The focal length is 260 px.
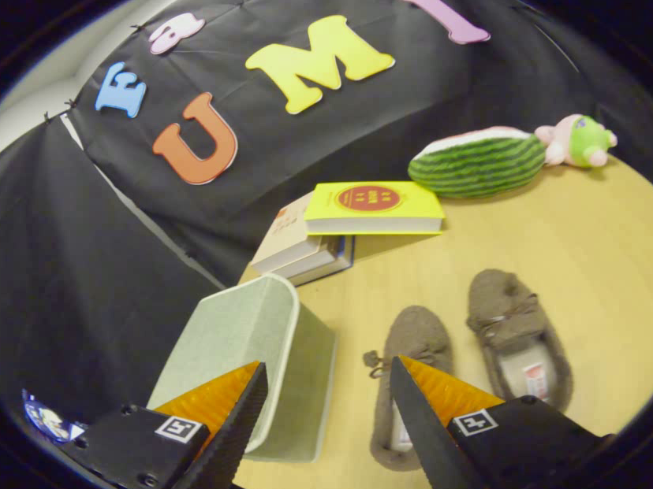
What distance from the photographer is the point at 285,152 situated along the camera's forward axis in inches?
29.24

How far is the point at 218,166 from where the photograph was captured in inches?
31.37

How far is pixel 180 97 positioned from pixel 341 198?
737 millimetres

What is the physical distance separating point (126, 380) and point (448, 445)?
3.506 ft

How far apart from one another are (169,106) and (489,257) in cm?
106.5

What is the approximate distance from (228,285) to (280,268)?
0.660 meters

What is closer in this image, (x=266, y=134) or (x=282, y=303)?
(x=282, y=303)

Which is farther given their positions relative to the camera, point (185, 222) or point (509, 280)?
point (185, 222)

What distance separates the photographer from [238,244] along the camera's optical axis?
3.168ft

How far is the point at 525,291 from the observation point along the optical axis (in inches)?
7.58

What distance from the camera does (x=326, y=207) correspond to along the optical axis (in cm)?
50.7

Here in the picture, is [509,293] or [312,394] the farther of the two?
[312,394]

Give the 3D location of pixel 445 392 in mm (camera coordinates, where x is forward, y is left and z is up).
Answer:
(89, -54, -75)

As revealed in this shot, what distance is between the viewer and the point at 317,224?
488 millimetres

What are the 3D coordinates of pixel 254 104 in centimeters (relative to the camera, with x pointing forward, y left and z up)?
(66.1, 21.6, 49.8)

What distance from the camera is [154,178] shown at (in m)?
0.842

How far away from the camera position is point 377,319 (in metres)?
0.389

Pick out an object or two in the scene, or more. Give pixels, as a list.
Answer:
- wooden table (600, 239)
